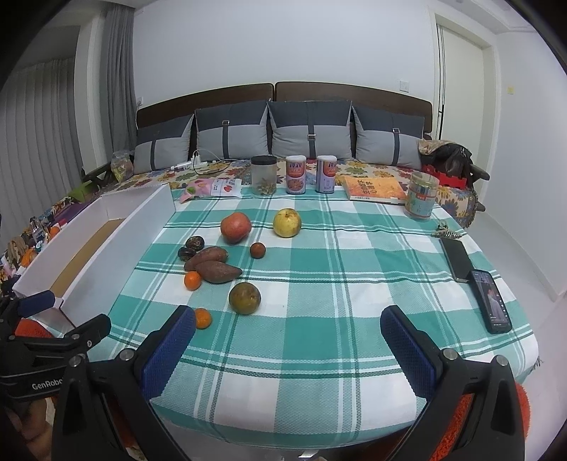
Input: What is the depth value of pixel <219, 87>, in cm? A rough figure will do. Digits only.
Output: 134
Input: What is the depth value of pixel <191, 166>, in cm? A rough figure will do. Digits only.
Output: 131
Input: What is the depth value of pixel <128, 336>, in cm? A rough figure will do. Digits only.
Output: 27
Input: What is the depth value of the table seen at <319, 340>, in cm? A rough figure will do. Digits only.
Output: 28
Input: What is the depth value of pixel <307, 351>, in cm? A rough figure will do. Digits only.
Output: 27
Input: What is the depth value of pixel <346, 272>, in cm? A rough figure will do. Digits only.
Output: 39
